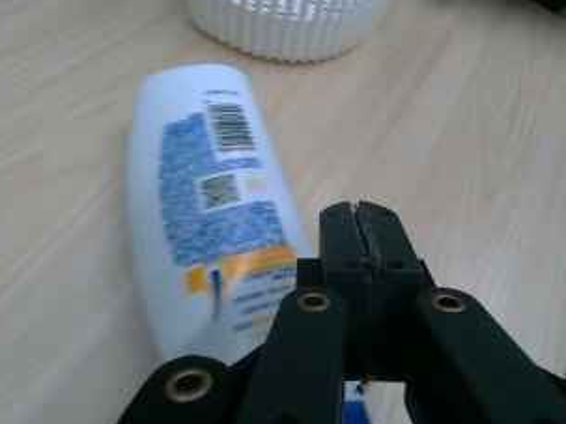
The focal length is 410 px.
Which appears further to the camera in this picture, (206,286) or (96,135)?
(96,135)

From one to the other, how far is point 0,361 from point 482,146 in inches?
9.68

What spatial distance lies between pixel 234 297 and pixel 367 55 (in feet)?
0.663

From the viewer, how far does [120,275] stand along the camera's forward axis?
0.161 meters

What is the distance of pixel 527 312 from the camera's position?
175mm

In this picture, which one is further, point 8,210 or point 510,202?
point 510,202

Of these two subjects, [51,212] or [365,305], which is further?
[51,212]

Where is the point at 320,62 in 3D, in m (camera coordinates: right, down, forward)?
(0.024, -0.094, 0.251)

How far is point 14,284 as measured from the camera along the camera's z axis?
0.154 metres

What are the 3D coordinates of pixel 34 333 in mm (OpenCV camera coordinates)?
(-85, 42, 146)

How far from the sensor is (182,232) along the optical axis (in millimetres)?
138

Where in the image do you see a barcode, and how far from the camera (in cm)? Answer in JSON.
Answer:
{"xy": [230, 127], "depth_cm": 16.0}

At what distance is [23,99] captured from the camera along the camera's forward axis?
20.2cm

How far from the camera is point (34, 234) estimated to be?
0.545 feet

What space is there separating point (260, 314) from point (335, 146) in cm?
11.8

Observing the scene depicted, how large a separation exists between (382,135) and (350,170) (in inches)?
1.39

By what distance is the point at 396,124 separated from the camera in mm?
230

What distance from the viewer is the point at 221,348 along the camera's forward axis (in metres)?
0.116
